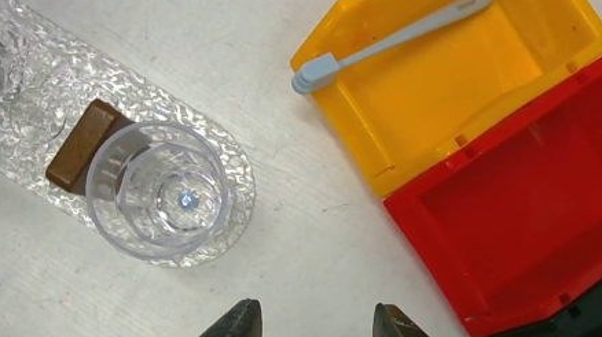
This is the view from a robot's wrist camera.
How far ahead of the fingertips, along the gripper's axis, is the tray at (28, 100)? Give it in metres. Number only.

0.264

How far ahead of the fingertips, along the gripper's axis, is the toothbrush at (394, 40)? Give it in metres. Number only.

0.278

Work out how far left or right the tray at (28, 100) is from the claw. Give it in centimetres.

left: 22.2

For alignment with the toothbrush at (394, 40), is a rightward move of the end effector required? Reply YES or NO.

YES

